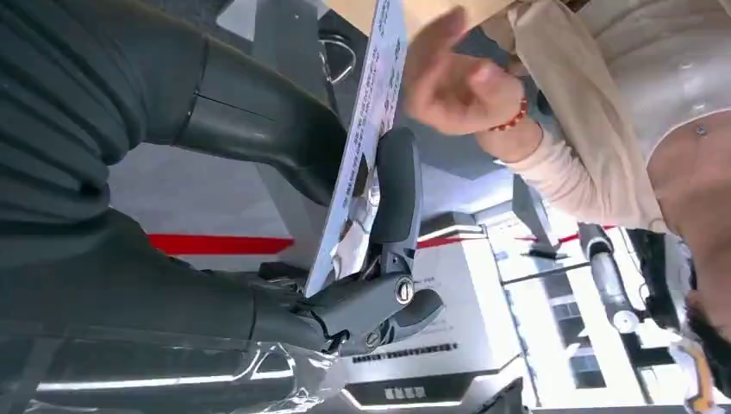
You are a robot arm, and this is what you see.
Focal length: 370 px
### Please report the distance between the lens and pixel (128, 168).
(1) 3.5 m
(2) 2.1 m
2

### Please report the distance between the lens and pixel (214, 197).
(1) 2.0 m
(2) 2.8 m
2

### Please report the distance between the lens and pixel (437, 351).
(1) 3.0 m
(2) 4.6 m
2

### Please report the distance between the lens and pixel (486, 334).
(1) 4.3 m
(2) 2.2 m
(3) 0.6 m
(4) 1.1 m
1

